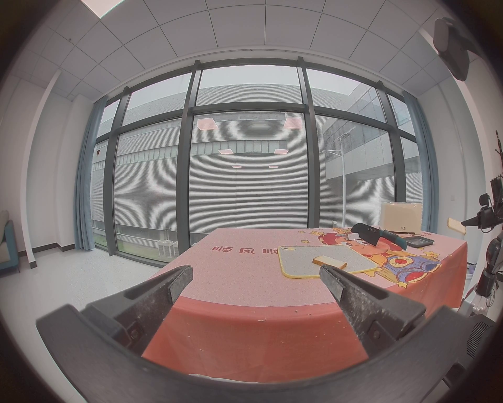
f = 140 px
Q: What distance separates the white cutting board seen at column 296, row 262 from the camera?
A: 35 centimetres.
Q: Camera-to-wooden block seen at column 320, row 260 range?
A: 32 centimetres.
